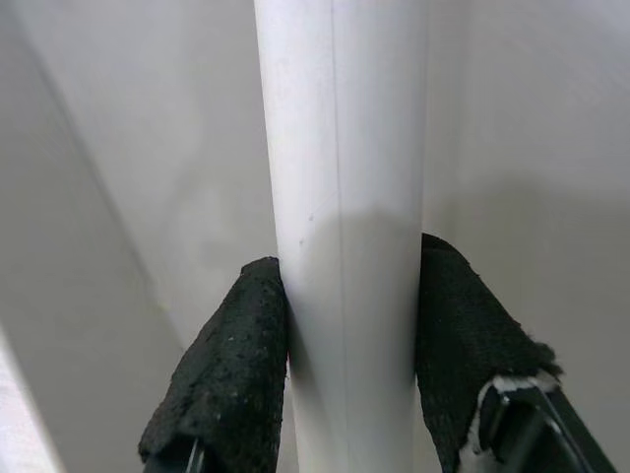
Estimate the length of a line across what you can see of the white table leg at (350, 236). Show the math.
Physical size ≈ 2.7 cm
Opposite edges: (277, 236), (420, 236)
Size in pixels = 420 - 277 = 143 px
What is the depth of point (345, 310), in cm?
7.3
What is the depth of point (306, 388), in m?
0.085
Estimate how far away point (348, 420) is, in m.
0.084
